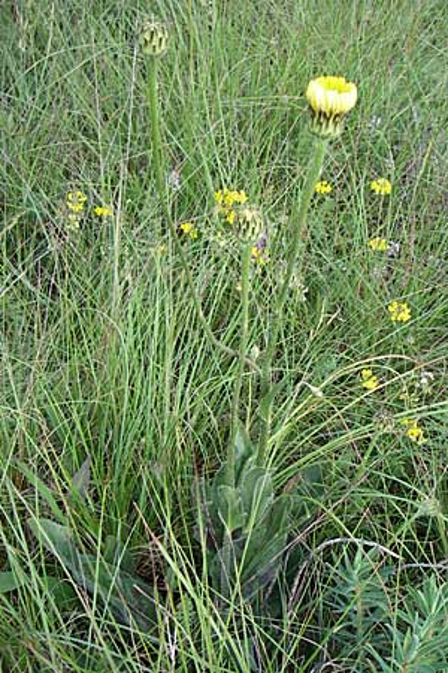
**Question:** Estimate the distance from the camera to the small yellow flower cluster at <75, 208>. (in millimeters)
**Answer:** 1232 mm

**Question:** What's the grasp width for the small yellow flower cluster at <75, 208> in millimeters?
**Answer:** 15 mm

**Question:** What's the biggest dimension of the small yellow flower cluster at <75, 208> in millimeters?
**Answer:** 39 mm

